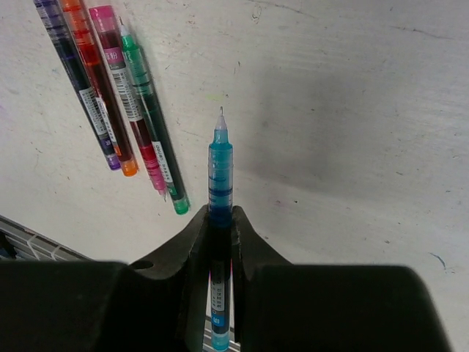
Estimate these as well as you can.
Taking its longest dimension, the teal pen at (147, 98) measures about 12.1 centimeters.
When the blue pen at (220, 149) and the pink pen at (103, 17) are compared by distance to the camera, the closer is the blue pen.
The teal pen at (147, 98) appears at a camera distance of 15.7 centimeters.
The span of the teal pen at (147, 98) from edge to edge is 1.0 centimeters.
